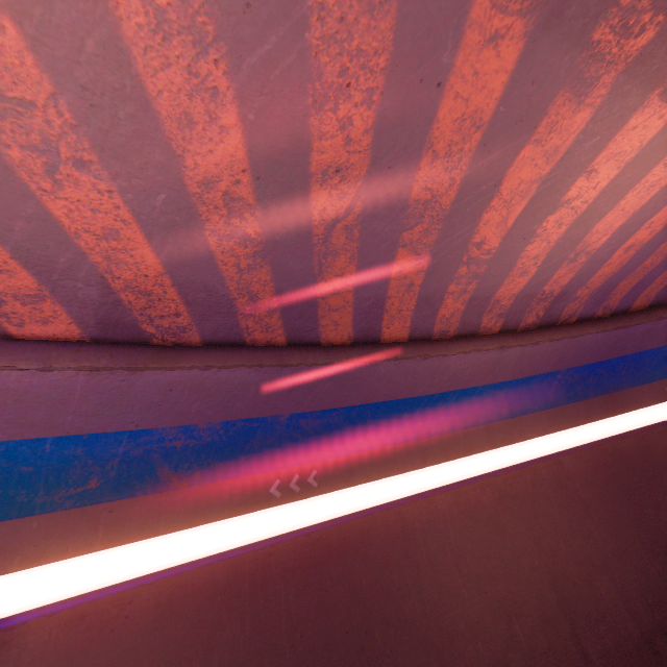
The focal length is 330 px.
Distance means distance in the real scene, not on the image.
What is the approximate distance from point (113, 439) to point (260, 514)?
4.17 meters

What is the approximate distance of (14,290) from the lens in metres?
4.76

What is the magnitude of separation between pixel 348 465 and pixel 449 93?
873 centimetres

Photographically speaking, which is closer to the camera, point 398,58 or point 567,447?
point 398,58

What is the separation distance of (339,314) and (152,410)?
14.2 ft

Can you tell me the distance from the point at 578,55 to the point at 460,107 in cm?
142

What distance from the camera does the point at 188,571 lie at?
7238 millimetres

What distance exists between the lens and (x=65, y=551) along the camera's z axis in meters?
6.26

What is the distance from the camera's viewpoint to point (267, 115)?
150 inches

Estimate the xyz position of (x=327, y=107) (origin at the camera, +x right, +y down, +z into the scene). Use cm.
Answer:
(-7, -264, 391)

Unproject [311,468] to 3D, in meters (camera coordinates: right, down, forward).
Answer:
(-0.61, 3.68, 9.09)

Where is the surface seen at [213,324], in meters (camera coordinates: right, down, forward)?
(-2.36, -0.17, 6.55)

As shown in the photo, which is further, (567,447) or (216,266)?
(567,447)

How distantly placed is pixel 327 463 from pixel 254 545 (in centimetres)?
263

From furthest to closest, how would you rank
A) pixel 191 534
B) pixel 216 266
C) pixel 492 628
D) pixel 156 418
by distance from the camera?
pixel 492 628 > pixel 191 534 > pixel 156 418 > pixel 216 266

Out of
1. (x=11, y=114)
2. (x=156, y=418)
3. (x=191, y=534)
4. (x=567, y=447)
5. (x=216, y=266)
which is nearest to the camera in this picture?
(x=11, y=114)

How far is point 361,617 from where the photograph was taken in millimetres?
8234

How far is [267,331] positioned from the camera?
23.7 feet

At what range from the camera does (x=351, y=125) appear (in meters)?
4.16

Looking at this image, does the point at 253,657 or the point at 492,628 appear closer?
the point at 253,657

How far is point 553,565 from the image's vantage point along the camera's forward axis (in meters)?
10.5

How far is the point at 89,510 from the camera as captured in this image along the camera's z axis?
655cm

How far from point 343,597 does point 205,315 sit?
769cm
